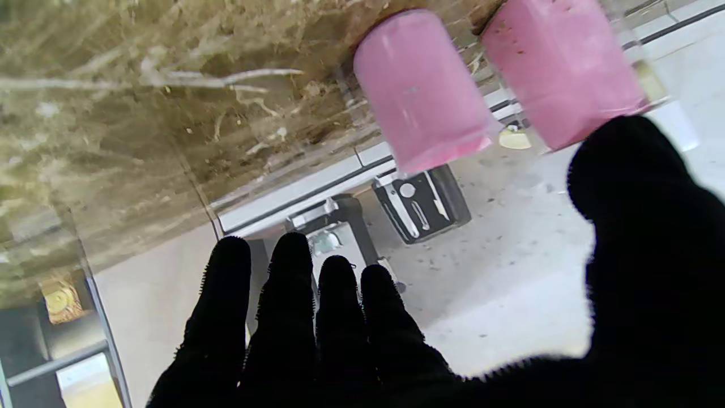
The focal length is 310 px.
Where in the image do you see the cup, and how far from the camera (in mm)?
(422, 91), 169 mm

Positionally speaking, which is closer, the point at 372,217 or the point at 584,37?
the point at 584,37

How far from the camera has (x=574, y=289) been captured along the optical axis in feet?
1.276

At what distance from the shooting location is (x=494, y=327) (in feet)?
1.318

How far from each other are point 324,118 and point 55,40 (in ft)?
0.602

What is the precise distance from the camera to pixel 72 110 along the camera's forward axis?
0.451 feet

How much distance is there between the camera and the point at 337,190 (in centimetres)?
45.6

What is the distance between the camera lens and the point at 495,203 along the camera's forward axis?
41.9 cm

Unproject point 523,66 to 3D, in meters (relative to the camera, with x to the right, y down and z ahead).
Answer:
(0.115, -0.092, 0.206)

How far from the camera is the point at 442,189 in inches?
17.06

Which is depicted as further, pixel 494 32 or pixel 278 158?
pixel 278 158

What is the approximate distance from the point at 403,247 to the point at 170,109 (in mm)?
333

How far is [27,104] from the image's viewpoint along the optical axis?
0.124m

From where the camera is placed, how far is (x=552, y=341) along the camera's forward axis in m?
0.390

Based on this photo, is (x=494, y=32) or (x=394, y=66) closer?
(x=394, y=66)

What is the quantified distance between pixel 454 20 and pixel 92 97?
20.8 centimetres

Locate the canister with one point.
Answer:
(561, 67)

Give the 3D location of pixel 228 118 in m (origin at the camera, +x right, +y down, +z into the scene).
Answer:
(-0.080, -0.055, 0.201)

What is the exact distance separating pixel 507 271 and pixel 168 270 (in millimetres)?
488
